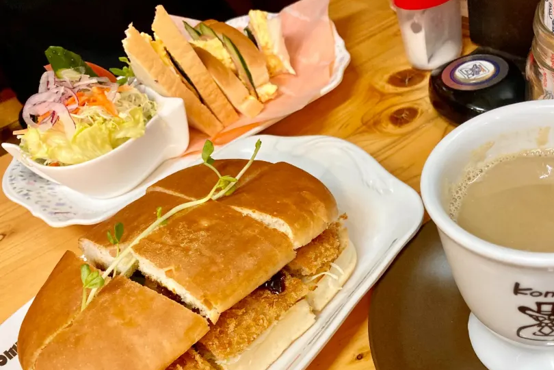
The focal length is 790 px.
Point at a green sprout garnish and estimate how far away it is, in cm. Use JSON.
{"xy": [161, 219], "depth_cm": 41.8}
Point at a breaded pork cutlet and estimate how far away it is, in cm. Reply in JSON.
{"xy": [257, 329], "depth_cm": 39.9}
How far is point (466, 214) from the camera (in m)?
0.348
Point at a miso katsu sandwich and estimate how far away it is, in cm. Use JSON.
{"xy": [182, 303], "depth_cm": 40.6}
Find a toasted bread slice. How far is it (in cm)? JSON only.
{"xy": [193, 67], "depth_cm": 58.5}
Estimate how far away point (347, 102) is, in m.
0.582
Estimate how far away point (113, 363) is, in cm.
36.8
